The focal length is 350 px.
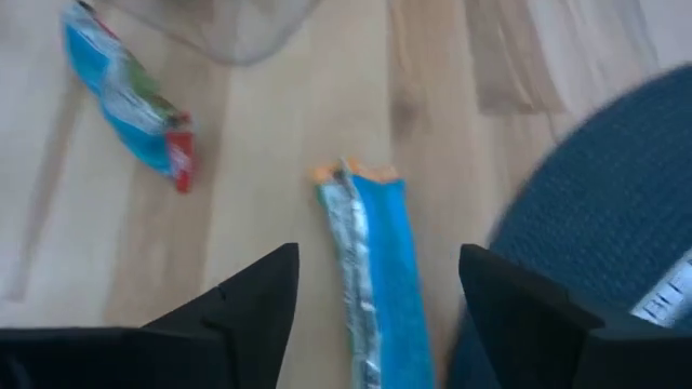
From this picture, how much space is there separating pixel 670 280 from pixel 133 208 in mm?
244

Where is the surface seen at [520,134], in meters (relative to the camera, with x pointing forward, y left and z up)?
(0.169, -0.083, 0.030)

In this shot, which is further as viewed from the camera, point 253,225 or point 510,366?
point 253,225

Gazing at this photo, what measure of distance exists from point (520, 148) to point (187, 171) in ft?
0.529

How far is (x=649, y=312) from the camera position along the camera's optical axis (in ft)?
0.446

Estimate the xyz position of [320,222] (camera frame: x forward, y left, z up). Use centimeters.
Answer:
(16.6, 1.3, -1.2)

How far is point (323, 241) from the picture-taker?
0.162 meters

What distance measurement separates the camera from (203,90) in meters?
0.200

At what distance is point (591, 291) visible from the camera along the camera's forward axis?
0.141m

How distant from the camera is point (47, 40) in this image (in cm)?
22.9

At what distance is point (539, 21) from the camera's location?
0.189 metres

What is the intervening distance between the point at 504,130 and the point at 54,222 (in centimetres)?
23.4

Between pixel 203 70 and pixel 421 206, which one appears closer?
pixel 421 206

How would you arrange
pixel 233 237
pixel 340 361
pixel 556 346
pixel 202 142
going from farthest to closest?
pixel 202 142 > pixel 233 237 > pixel 340 361 > pixel 556 346

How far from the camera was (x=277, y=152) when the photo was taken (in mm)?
181

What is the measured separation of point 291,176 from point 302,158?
0.036ft

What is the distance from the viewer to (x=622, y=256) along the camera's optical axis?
144 mm

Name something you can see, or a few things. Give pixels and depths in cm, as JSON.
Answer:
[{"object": "bright blue granola bar", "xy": [376, 269], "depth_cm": 13.7}]
